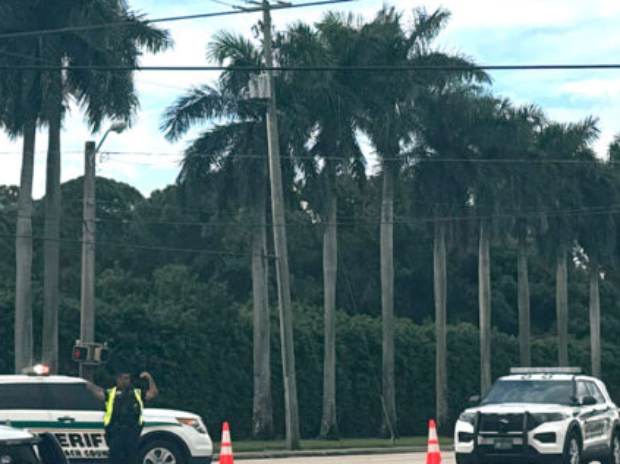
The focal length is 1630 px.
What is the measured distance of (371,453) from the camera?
46.0 meters

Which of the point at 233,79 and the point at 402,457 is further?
the point at 233,79

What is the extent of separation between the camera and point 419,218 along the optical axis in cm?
6370

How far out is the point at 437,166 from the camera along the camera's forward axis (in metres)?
63.4

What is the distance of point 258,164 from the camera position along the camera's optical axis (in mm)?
54976

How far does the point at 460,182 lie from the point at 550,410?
3766 cm

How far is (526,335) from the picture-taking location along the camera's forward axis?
7131 centimetres

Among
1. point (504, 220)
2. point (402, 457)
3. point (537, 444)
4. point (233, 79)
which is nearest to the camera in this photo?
point (537, 444)

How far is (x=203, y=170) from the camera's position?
55749mm

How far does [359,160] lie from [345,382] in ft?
33.3

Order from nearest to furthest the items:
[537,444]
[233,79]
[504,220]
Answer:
[537,444]
[233,79]
[504,220]

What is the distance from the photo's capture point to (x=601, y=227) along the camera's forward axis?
76.8 m

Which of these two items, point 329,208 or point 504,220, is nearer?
point 329,208

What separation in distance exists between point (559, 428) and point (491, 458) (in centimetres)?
124

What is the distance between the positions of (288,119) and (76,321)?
1040 centimetres

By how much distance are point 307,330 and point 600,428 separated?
106 ft

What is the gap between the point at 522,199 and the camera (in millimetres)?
66319

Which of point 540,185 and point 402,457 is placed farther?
point 540,185

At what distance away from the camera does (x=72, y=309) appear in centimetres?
5801

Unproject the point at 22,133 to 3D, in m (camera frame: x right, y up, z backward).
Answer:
(-8.47, 2.90, -47.75)

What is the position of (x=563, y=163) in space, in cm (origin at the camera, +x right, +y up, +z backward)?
(1108, 301, -7128)

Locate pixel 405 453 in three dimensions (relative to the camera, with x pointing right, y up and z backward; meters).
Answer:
(2.63, -6.12, -45.15)

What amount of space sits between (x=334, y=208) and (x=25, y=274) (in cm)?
1359
